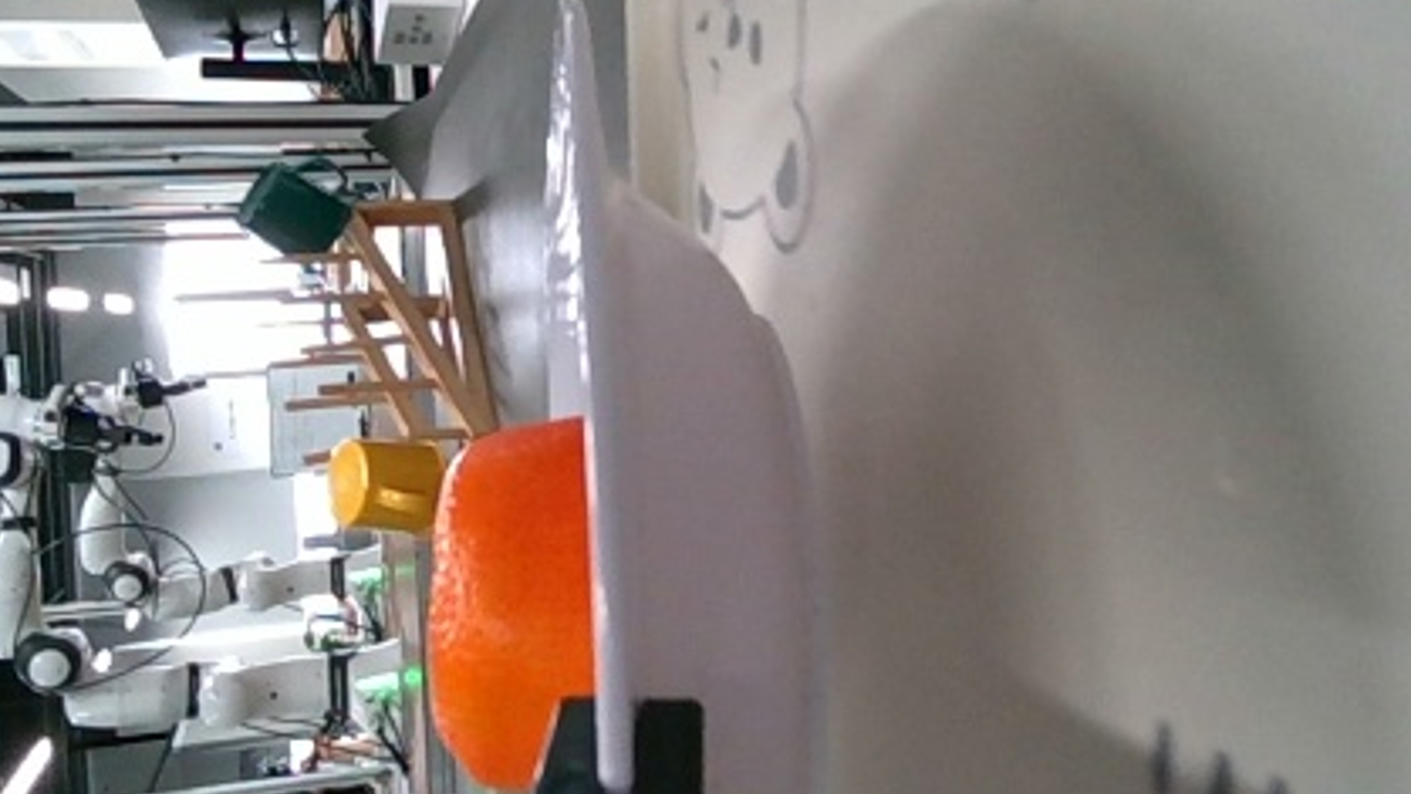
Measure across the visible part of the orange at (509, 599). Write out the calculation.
True size: about 5.7 cm
Endpoints: (509, 427), (509, 788)
Size in the image = 788 - 427 = 361 px
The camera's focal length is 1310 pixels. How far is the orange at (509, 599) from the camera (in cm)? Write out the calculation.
Distance = focal length * true size / size in the image = 1310 * 5.7 / 361 = 20.7 cm
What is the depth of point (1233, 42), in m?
0.149
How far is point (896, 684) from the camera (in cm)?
24.7
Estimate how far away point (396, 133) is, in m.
1.422
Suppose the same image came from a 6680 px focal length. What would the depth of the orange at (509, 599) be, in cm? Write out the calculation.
Distance = focal length * true size / size in the image = 6680 * 5.7 / 361 = 105.5 cm
